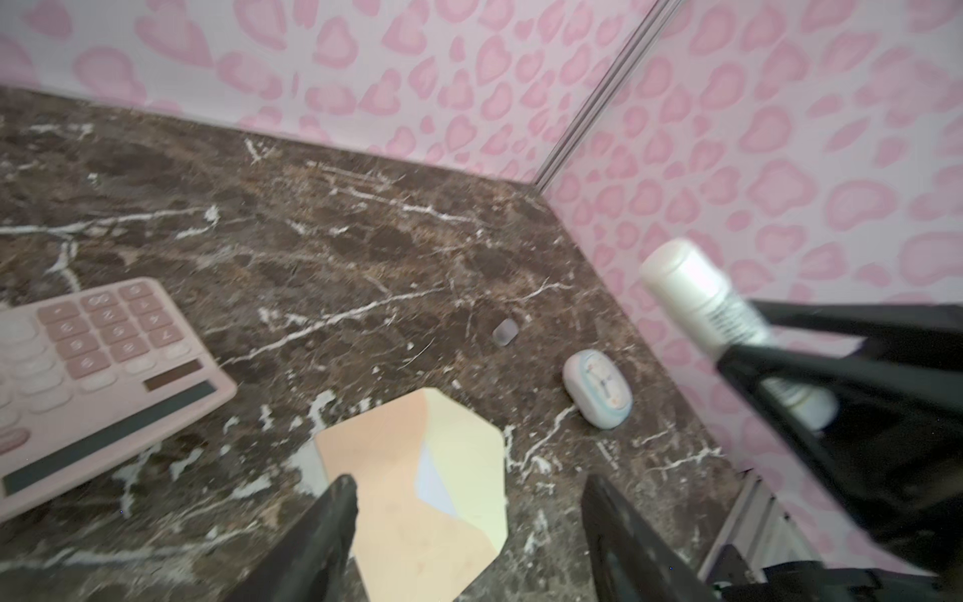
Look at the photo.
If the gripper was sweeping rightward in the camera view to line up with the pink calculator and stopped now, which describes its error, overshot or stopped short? overshot
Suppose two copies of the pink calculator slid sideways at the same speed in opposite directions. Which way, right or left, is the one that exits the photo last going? right
